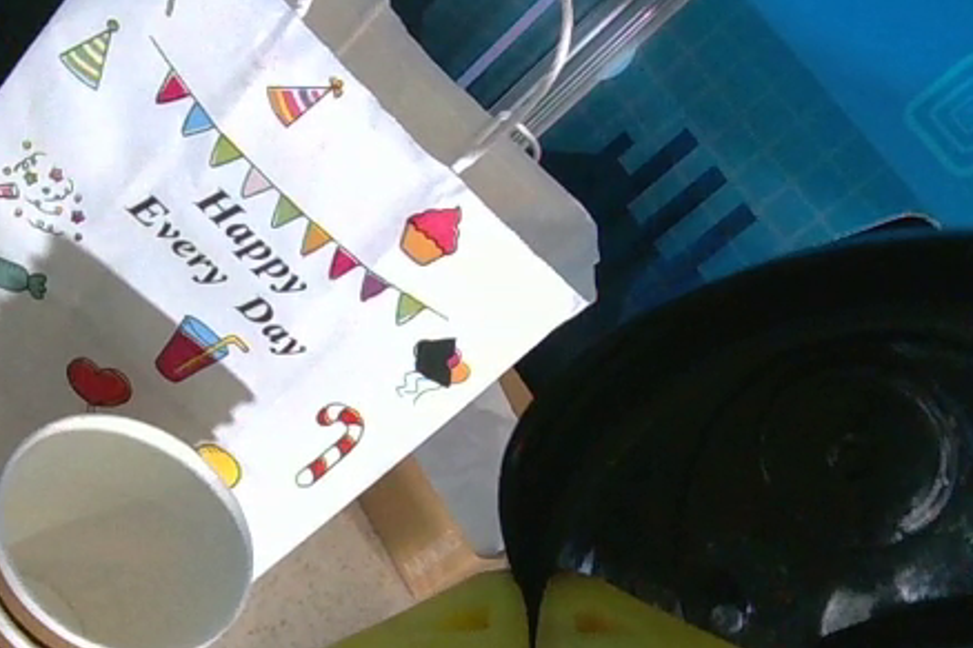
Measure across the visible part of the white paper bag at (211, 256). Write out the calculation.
Real size ≈ 20.9 cm
Opposite edges: (3, 89), (431, 432)
Size in pixels = √((431 - 3)² + (432 - 89)²) = 548 px
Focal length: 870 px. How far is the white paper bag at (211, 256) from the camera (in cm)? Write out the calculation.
Distance = focal length × real size / size in pixels = 870 × 20.9 / 548 = 33.2 cm
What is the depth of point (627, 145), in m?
0.788
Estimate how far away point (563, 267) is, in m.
0.359
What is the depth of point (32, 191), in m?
0.337
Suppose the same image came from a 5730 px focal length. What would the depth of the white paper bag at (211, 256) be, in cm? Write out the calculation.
Distance = focal length × real size / size in pixels = 5730 × 20.9 / 548 = 218.5 cm
